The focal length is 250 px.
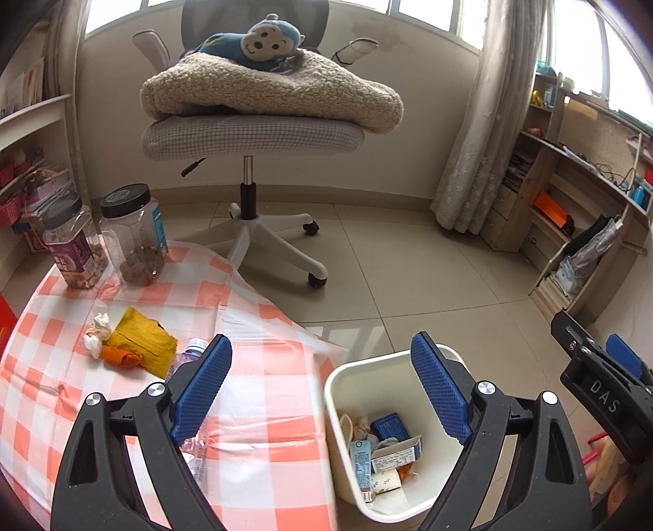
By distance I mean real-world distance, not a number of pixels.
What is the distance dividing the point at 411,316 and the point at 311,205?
2.534ft

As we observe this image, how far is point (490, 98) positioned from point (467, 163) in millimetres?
360

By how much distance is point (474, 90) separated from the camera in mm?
801

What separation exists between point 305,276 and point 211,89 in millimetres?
629

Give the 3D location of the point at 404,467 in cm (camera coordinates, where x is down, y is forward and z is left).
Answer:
(41.3, 38.6, -17.4)

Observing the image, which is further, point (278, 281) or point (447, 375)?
point (278, 281)

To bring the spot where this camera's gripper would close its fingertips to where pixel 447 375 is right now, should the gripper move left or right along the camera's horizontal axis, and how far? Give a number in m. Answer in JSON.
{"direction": "right", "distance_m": 0.047}

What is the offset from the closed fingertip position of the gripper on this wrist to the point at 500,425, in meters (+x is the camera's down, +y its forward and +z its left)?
(0.011, -0.082, -0.053)

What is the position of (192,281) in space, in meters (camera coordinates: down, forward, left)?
(0.019, 0.392, 0.222)

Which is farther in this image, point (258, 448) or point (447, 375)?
point (258, 448)

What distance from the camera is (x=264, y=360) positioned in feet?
1.014

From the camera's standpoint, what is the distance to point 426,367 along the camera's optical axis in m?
0.094

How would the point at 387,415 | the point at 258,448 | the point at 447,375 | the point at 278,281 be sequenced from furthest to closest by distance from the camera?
the point at 278,281 > the point at 387,415 > the point at 258,448 > the point at 447,375

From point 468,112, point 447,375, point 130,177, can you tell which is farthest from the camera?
point 130,177

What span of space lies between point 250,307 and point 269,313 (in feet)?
0.107

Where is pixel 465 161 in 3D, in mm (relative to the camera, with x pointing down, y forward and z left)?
(-519, 972, -683)

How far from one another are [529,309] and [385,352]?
2.684ft

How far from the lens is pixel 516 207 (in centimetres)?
103.3

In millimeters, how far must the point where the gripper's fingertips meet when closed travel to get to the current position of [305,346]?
229

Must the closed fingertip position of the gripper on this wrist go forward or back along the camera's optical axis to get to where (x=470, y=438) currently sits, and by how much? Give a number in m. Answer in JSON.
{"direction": "back", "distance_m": 0.077}

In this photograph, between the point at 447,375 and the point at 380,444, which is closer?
the point at 447,375

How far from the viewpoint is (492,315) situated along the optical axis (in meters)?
0.808

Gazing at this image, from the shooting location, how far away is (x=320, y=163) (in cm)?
116.8

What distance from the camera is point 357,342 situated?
665mm

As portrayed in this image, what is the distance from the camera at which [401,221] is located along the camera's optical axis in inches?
49.61

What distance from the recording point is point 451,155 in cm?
106.5

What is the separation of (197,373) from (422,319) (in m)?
0.789
